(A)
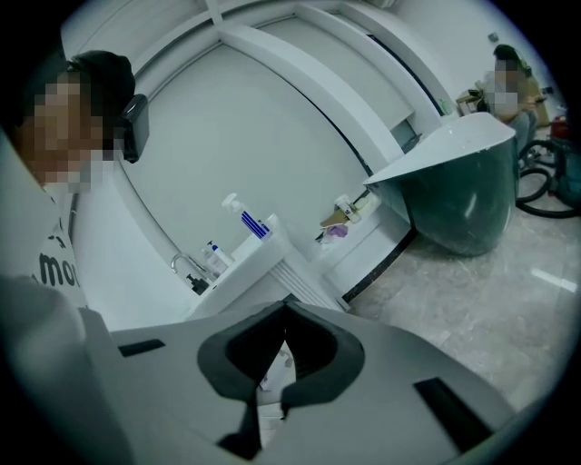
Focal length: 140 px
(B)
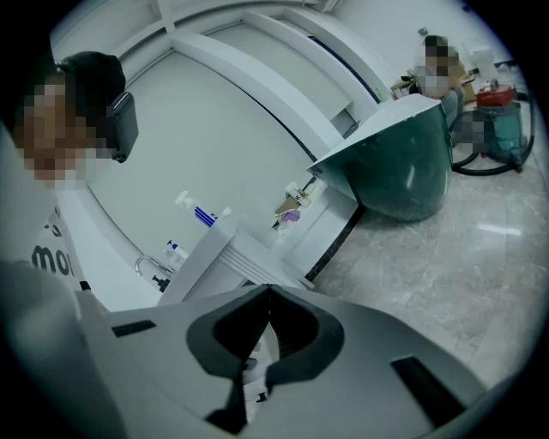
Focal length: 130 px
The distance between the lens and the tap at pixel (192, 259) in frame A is 0.681m.
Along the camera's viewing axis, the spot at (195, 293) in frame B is 0.274m out.
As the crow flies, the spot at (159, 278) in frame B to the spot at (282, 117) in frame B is 1.407m.
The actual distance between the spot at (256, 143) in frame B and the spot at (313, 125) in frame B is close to 0.443m.
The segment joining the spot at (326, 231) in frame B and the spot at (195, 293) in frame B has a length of 0.858m.
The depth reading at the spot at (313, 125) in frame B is 0.782m.
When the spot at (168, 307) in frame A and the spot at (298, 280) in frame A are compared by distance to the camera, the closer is the spot at (298, 280) in frame A.
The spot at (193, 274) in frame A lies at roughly 0.746m from the camera.
